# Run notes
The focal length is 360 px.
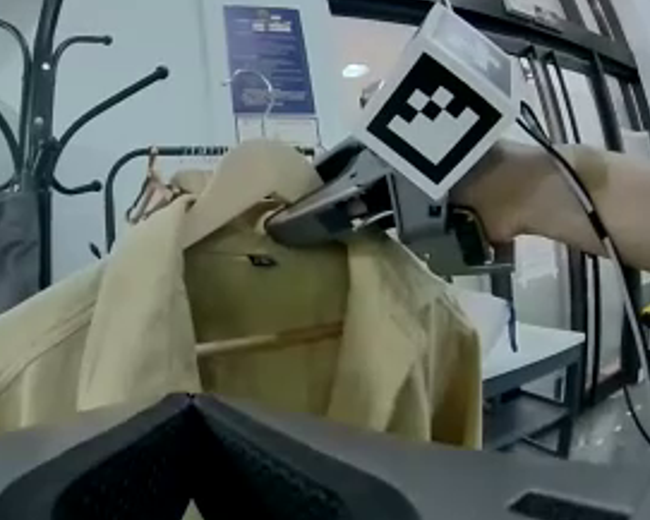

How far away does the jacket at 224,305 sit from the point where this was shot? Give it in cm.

Estimated at 25.0 cm.

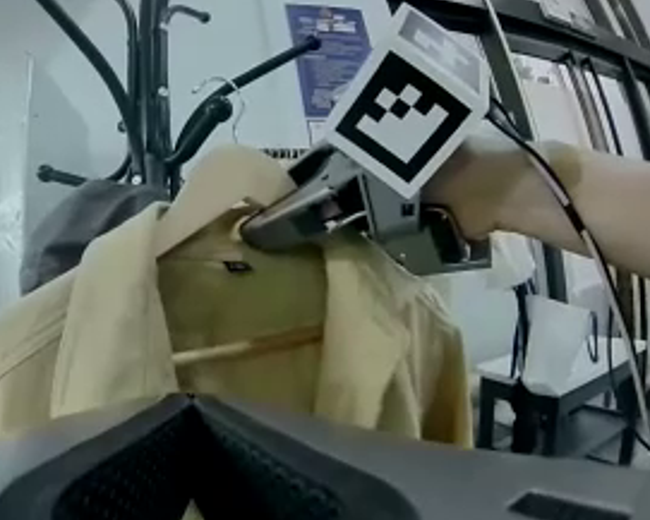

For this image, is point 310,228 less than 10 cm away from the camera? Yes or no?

no

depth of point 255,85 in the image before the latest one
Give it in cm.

Depth: 115.9 cm.

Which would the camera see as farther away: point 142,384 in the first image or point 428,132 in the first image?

Point 428,132 in the first image is deeper.

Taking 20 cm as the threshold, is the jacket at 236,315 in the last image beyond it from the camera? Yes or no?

yes

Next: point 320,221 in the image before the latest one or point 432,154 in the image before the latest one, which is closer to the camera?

Closer: point 432,154 in the image before the latest one

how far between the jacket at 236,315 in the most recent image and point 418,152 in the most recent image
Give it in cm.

Somewhere around 16.1 cm.

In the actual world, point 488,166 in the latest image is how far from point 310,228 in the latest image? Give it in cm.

About 12.2 cm, straight-line.

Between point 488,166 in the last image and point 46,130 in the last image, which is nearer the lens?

Point 488,166 in the last image is in front.

